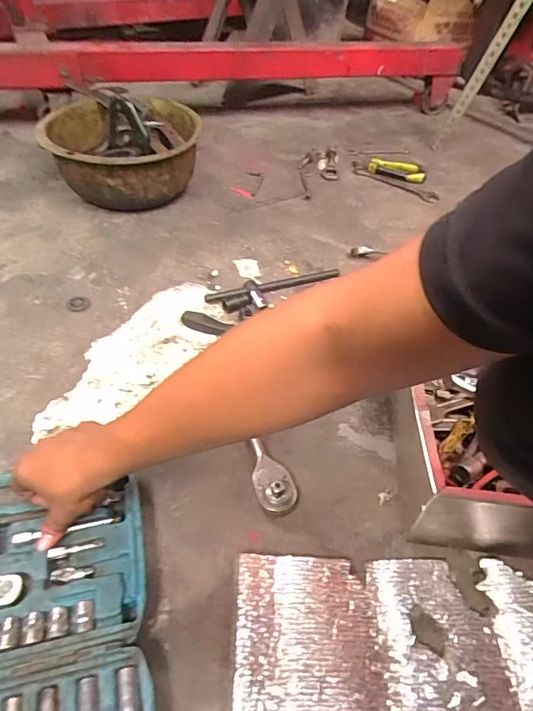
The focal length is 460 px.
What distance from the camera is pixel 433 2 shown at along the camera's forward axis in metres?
1.539

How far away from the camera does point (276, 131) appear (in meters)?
1.243

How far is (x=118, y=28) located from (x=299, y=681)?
181.7 cm

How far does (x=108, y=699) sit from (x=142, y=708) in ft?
0.095

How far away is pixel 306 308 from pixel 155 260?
2.004 feet

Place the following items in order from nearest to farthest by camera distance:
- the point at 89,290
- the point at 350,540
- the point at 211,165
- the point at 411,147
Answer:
the point at 350,540, the point at 89,290, the point at 211,165, the point at 411,147

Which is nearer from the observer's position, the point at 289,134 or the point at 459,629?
the point at 459,629

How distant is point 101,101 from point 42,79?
0.203 metres

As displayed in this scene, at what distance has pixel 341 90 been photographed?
148.3 centimetres

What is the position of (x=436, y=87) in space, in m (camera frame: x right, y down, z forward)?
(0.507, -0.803, 1.389)

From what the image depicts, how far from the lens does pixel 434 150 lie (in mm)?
1222

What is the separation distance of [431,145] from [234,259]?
740 millimetres

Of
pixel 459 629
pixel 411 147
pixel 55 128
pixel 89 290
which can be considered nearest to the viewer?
pixel 459 629

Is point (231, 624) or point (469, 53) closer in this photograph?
point (231, 624)

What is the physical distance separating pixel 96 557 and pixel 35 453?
12.1cm

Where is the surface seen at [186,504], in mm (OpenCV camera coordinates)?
(-91, 169, 527)

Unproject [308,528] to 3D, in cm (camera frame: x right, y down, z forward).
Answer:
(4.6, 19.1, 51.3)

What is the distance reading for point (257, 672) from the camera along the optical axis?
406mm

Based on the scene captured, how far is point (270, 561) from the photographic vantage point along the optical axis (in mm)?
470

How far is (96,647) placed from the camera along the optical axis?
40.2 cm

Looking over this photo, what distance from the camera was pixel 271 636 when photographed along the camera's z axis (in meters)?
0.426

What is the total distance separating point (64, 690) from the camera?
1.256 ft

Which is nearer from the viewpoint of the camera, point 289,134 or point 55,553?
point 55,553
